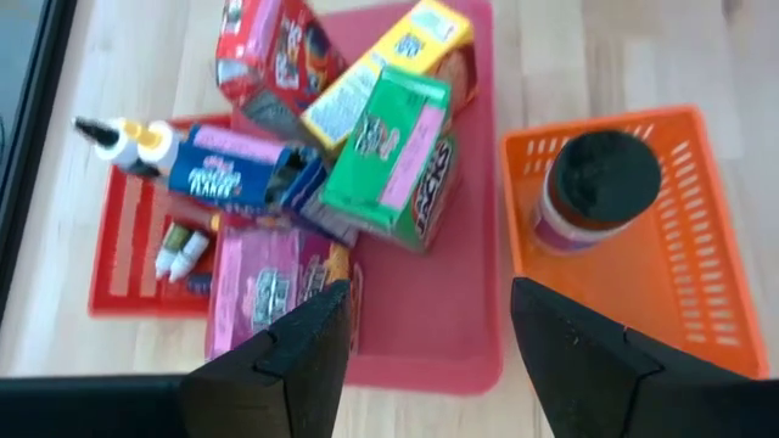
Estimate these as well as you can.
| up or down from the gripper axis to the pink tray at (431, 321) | down |
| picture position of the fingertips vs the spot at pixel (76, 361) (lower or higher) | higher |
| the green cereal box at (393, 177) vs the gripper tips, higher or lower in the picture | higher |
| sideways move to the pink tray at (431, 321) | right 1.7 centimetres |
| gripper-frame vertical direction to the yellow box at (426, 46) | up |
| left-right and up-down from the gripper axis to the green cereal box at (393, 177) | left 1.0 centimetres and up 1.2 centimetres |
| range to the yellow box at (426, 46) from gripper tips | 18.8 centimetres |
